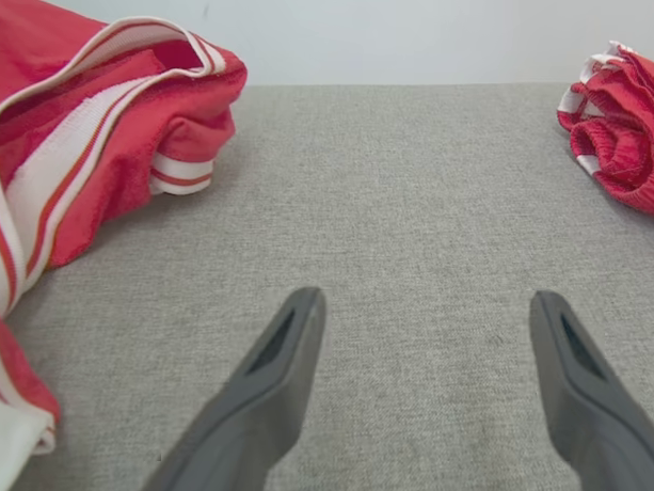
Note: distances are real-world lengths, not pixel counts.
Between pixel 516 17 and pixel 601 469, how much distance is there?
0.669 meters

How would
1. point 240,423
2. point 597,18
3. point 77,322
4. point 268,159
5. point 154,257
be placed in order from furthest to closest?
point 597,18, point 268,159, point 154,257, point 77,322, point 240,423

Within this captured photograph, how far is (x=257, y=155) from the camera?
0.300m

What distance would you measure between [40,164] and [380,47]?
1.669ft

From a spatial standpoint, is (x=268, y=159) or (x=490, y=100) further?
(x=490, y=100)

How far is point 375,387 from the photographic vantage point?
0.179 metres

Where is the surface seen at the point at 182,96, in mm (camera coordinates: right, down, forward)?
(-61, -64, 239)

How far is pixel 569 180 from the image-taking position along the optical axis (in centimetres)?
26.9

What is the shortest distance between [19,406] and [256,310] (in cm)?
7.6

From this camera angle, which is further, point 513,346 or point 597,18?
point 597,18

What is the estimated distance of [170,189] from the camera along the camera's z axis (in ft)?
0.804

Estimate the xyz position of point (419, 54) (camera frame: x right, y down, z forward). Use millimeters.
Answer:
(117, -244, 657)

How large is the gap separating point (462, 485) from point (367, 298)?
0.079 meters

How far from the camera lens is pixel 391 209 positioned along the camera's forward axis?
25.4 cm

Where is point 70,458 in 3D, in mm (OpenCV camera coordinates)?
(-74, 62, 170)

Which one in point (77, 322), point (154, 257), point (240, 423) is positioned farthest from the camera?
point (154, 257)

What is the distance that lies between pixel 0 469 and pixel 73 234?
11.5cm

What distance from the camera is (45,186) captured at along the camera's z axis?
227mm

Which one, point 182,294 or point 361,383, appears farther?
point 182,294

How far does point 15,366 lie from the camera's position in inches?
6.72

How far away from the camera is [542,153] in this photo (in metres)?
0.297

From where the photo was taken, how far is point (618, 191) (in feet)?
0.804

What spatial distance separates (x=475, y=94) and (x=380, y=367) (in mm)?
273
